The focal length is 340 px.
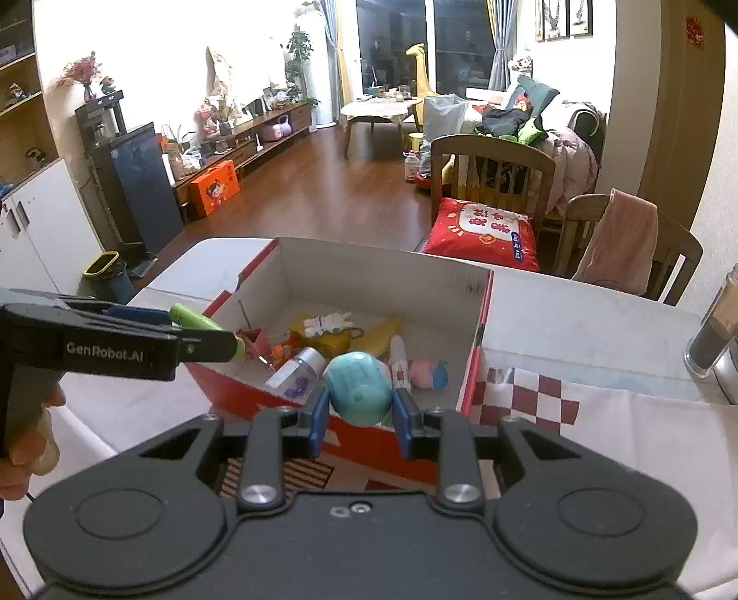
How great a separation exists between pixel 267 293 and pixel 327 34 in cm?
471.6

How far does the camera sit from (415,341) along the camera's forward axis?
0.422 meters

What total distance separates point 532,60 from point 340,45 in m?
2.481

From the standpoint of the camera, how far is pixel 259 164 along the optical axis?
321.8 centimetres

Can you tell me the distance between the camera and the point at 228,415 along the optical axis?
14.28 inches

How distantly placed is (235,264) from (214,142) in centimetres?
276.8

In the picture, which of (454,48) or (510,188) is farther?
(454,48)

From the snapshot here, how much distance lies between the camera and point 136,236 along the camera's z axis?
1934 mm

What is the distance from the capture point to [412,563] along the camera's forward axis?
40mm

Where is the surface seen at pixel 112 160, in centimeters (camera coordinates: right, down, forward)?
(-154.7, -95.7, 155.2)

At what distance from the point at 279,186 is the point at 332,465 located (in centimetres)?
281.0

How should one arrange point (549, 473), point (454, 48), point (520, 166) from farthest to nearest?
point (454, 48)
point (520, 166)
point (549, 473)

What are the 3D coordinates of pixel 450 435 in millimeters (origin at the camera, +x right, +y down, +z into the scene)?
(22, 31, 82)

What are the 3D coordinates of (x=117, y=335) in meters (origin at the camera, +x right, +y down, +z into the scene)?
(-0.092, 0.008, 0.105)

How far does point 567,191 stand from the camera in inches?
57.72

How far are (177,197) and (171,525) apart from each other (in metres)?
2.738

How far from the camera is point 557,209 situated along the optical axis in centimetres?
156.3

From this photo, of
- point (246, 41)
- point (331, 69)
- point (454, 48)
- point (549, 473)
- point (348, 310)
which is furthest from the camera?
point (331, 69)

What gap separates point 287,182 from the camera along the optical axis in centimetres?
282.1

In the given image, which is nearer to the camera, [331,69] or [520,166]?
[520,166]

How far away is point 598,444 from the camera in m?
0.291

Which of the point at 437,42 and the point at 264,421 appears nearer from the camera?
the point at 264,421

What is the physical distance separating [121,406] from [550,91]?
2.983 m
